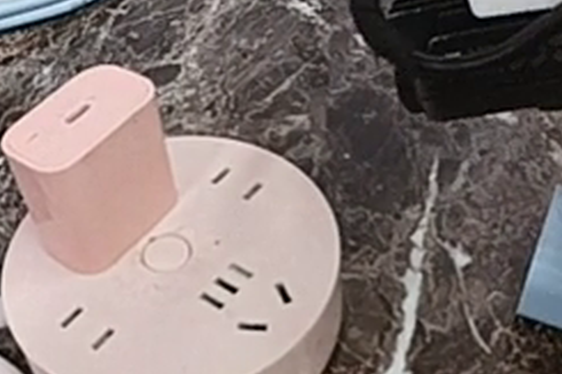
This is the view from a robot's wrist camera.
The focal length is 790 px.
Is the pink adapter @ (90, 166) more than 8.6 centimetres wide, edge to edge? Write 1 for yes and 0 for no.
0
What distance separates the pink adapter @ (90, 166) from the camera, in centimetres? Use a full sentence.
Relative to the camera, the pink adapter @ (90, 166) sits at a depth of 19.8 centimetres.
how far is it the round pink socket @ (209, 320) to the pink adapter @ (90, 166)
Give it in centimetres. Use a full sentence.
The distance of the round pink socket @ (209, 320) from the pink adapter @ (90, 166) is about 5.1 centimetres.
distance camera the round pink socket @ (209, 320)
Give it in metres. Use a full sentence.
The estimated depth of the round pink socket @ (209, 320) from the camera is 0.210 metres.
